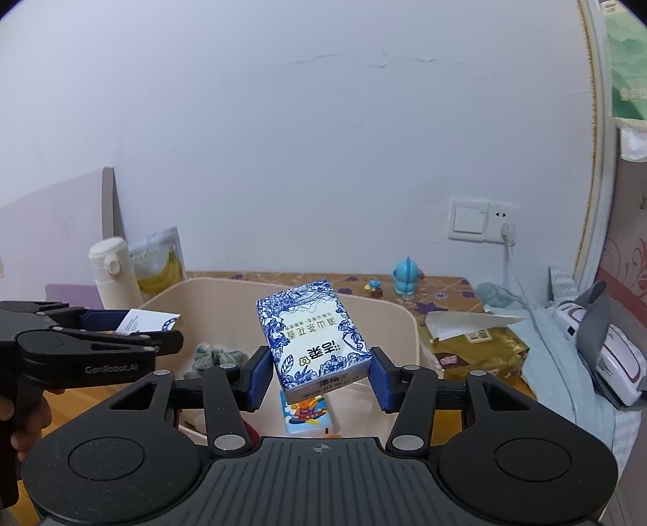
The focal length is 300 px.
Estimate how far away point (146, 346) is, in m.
0.157
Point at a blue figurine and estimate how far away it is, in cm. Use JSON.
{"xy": [407, 277], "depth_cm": 53.4}
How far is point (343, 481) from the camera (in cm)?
4.7
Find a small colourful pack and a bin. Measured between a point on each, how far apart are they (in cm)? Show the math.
Small colourful pack: at (309, 413), depth ~ 29.0 cm
Bin: at (407, 324), depth ~ 28.6 cm
Gap across the image ~ 13.3 cm
Depth gap = 29.0 - 28.6 = 0.4 cm
Straight-line distance = sqrt(gap across the image**2 + depth gap**2) = sqrt(13.3**2 + 0.4**2) = 13.3 cm
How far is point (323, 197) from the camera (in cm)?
57.9
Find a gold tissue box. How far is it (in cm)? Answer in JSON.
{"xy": [477, 344], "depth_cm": 31.0}
